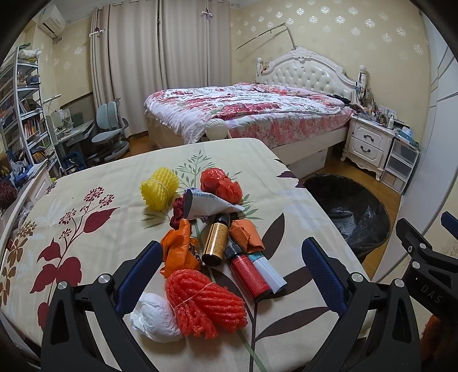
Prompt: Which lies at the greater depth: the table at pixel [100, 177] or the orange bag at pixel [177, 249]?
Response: The table.

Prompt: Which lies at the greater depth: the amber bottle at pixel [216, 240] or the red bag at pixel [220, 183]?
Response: The red bag.

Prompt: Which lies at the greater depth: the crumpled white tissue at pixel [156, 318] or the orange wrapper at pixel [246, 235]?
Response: The orange wrapper.

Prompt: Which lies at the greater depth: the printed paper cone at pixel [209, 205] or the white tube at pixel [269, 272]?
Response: The printed paper cone.

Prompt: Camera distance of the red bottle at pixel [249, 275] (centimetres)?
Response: 16.5cm.

